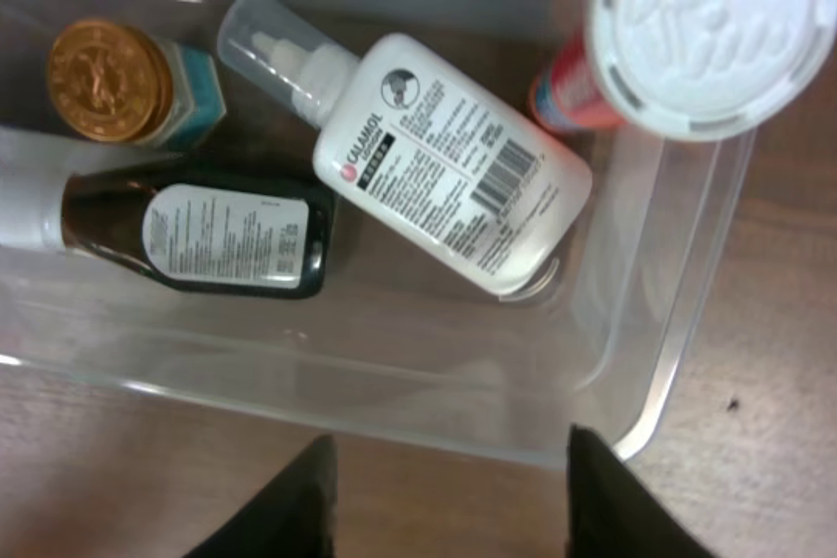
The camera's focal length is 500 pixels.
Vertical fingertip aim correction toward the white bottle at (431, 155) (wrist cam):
up
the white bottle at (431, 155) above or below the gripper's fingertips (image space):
above
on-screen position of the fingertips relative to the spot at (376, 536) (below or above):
above
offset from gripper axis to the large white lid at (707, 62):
right 4.0 cm / up 6.9 cm
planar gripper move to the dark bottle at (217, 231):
left 7.9 cm / up 1.0 cm
